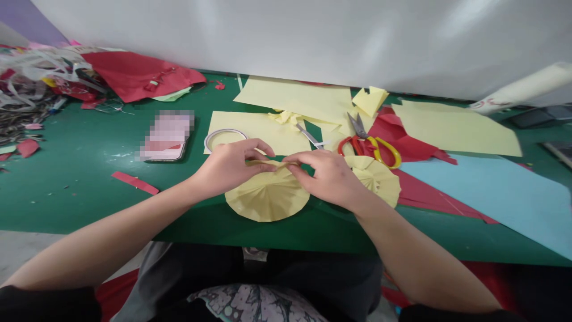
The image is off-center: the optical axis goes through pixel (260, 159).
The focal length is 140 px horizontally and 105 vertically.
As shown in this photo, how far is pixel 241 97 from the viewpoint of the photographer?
34.3cm

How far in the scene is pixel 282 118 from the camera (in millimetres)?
326

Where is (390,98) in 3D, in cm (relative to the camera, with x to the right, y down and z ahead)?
(36.5, -22.6, 40.7)

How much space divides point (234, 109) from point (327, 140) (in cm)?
23.1

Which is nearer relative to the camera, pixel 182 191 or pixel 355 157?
pixel 182 191

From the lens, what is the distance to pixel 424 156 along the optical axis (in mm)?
293

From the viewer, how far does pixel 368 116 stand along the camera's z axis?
0.359 metres

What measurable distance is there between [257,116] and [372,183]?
28.0 centimetres

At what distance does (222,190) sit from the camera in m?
0.154

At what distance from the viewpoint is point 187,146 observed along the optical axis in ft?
0.911

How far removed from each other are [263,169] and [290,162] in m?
0.042

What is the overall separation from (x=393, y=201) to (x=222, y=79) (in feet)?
1.728

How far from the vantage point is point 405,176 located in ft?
0.909

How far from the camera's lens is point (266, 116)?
0.331 meters

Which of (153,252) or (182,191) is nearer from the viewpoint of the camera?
(182,191)

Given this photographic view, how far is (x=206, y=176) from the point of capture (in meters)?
0.149

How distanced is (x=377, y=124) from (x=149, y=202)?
475mm

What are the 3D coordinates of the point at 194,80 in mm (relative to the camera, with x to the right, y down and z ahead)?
(-167, -268, 369)

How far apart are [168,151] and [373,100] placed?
1.571 ft

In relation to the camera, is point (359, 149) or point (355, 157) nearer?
point (355, 157)

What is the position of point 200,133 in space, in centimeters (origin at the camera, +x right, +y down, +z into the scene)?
(-12.3, -7.1, 29.7)
